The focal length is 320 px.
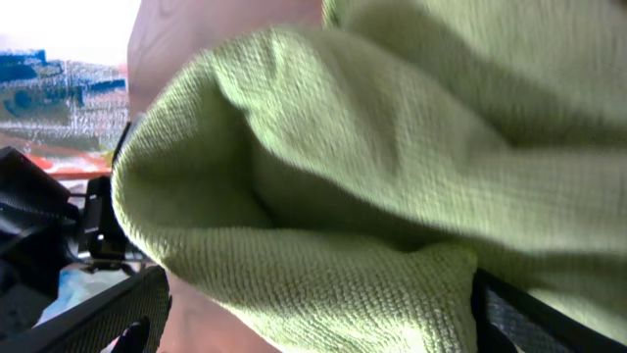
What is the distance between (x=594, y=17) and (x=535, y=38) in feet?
0.040

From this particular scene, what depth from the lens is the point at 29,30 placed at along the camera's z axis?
93.7 cm

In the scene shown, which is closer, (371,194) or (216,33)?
(371,194)

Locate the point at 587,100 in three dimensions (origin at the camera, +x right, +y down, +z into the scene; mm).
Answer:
(70, -19, 80)

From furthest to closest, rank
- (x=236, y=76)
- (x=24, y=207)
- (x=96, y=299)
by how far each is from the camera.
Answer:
(x=24, y=207), (x=236, y=76), (x=96, y=299)

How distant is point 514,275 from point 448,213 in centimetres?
2.7

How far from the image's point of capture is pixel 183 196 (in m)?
0.101

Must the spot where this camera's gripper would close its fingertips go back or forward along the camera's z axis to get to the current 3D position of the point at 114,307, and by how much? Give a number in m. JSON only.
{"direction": "back", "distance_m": 0.025}

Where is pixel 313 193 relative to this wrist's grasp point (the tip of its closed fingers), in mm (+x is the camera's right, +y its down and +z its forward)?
(1, -29, 7)

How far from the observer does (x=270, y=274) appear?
3.16 inches

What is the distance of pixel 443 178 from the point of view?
0.283ft

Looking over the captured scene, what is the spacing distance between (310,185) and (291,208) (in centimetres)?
1.3

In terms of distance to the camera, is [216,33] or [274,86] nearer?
[274,86]

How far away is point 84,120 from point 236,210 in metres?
1.201

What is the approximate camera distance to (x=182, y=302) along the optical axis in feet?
1.558

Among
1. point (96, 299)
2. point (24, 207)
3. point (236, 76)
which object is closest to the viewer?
point (96, 299)

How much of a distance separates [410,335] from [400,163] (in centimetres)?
4.3

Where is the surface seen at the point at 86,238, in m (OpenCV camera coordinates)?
(-0.169, 0.048, 0.238)

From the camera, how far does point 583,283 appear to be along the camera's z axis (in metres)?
0.082

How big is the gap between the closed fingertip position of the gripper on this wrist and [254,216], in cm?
3.4

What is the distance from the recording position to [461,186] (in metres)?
0.085

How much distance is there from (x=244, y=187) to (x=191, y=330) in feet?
1.351

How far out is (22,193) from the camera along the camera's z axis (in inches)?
9.99

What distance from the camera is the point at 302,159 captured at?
96 millimetres

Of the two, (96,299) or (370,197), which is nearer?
(96,299)

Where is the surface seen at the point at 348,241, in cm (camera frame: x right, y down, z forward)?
(1.1, 1.9, 9.0)

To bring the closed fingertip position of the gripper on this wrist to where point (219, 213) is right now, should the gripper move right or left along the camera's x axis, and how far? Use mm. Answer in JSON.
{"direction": "left", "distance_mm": 30}
